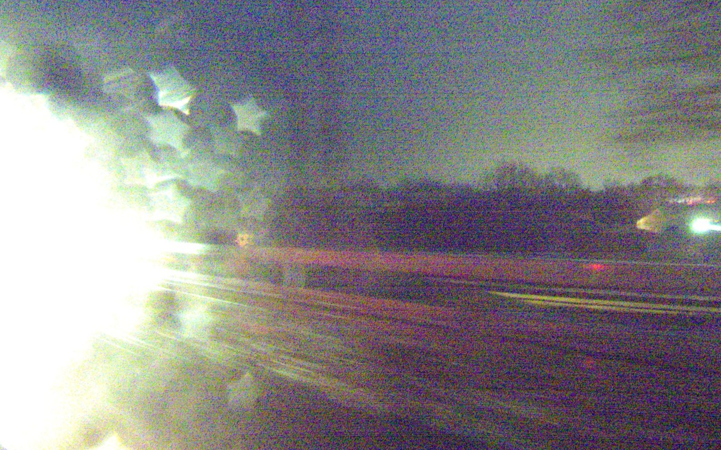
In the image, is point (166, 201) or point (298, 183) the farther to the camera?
point (166, 201)

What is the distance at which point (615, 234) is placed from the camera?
72495 millimetres

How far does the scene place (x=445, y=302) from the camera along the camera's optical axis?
1547 centimetres

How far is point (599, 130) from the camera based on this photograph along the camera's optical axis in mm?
9299

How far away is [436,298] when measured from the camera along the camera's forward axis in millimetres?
16009

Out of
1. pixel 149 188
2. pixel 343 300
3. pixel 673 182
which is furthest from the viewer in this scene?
pixel 149 188

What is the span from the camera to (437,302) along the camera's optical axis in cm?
1545

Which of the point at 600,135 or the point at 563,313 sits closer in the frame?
the point at 600,135

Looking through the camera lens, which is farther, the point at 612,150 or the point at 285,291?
the point at 285,291

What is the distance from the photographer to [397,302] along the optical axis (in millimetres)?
14834

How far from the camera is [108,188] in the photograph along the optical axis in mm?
31305

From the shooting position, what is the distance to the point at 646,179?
28.6 ft

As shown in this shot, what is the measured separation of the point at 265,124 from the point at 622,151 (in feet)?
28.1

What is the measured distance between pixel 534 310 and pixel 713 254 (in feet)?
48.3

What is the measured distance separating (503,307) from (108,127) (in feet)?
95.8

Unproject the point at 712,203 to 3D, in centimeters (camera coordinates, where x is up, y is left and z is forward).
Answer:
(29, -489, 639)

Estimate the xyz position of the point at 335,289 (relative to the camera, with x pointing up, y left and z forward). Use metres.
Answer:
(-2.17, 0.84, 16.76)

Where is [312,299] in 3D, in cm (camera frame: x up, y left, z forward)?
(-220, 143, 1486)

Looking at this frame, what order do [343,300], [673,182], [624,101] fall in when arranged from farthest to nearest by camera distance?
[343,300] → [673,182] → [624,101]

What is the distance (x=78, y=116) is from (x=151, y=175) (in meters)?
6.03

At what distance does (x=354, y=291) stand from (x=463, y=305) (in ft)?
12.0

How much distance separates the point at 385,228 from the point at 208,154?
234 ft

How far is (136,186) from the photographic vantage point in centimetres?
3249
